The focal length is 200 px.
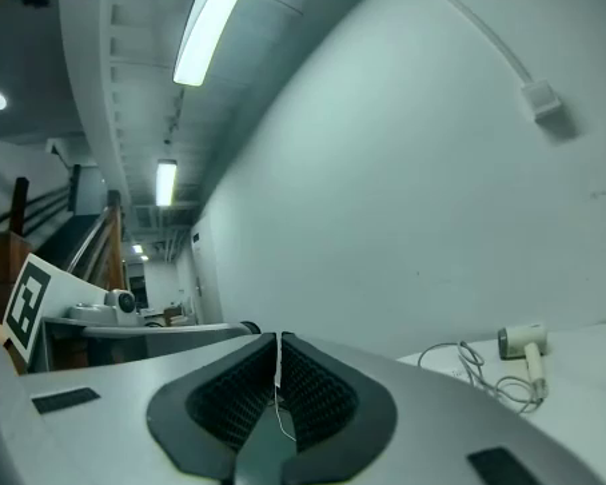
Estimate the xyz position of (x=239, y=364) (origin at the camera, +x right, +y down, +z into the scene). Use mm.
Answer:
(-26, 53, 77)

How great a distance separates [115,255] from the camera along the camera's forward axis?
64.69 inches

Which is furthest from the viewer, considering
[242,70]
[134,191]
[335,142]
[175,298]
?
[175,298]

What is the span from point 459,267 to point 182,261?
162.48 inches

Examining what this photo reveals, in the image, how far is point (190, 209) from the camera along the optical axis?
308.2 centimetres

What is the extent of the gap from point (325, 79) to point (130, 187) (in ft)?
9.327

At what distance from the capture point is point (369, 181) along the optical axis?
739 millimetres

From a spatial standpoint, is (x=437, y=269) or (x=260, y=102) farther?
(x=260, y=102)

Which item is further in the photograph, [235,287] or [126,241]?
[126,241]

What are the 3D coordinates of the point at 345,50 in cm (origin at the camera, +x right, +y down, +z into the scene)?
(21.9, -87.4, 69.6)

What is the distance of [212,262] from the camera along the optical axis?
2366mm

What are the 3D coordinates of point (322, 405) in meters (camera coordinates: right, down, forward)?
(0.010, 0.072, 0.077)

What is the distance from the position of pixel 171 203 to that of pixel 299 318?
2363mm

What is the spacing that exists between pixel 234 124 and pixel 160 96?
70.9 centimetres

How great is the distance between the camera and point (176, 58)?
685 millimetres

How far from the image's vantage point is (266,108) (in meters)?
1.218

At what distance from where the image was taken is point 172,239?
326.7 cm

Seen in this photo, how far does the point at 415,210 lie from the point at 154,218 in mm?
3680

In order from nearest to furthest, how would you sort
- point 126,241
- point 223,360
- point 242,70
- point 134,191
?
1. point 223,360
2. point 242,70
3. point 134,191
4. point 126,241

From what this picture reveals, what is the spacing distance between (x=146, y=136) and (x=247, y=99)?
1.110m

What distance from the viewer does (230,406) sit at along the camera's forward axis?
0.070 m

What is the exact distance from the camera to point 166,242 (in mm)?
3255

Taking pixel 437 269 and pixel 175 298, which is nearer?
pixel 437 269
